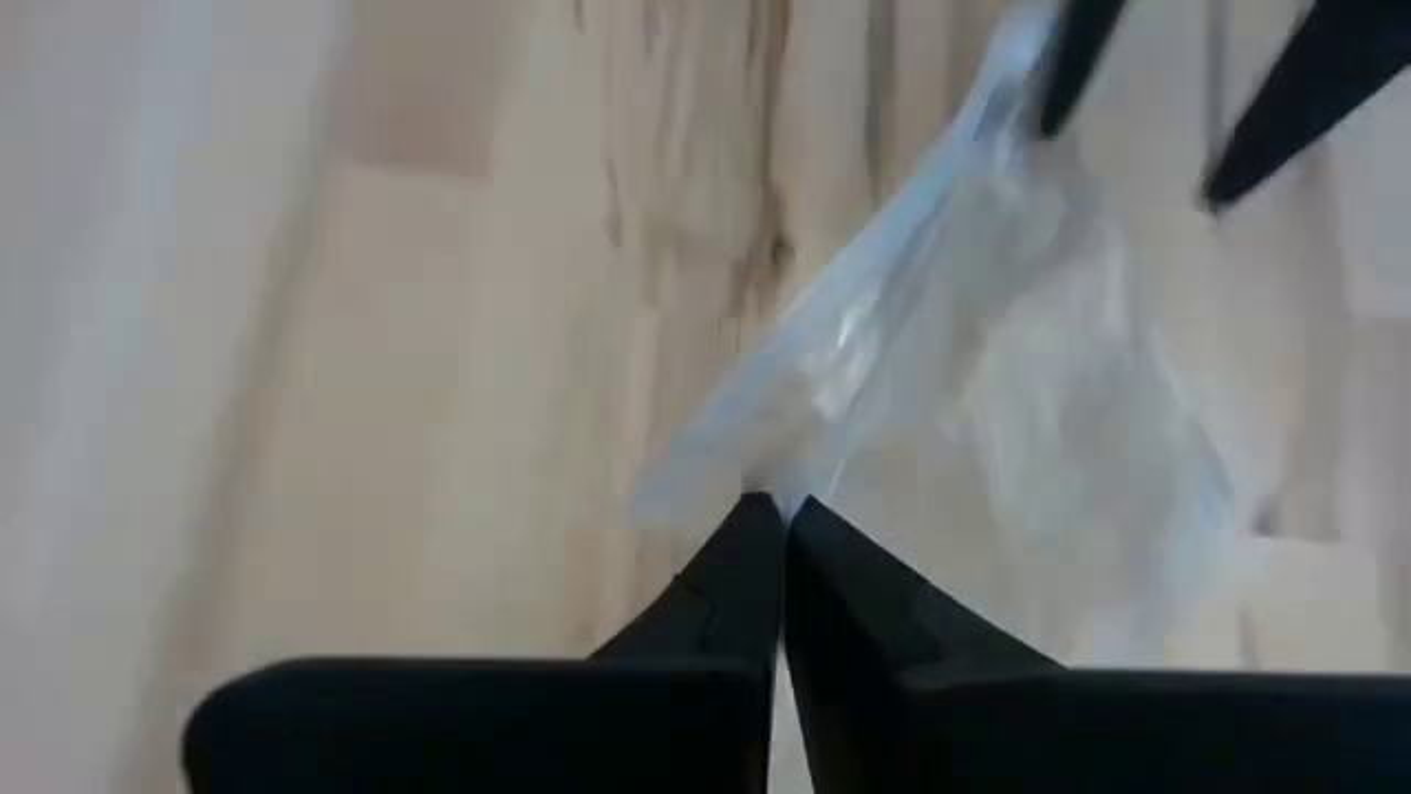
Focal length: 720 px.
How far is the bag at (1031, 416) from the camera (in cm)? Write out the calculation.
Real size ≈ 13.2 cm
Edges: (834, 260), (1207, 556)
Apparent size = √((1207 − 834)² + (556 − 260)²) = 476 px
Depth = focal length × real size ÷ apparent size = 720 × 13.2 ÷ 476 = 20.0 cm
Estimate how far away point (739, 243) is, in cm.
20.2
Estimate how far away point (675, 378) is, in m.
0.191
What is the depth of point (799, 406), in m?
0.194
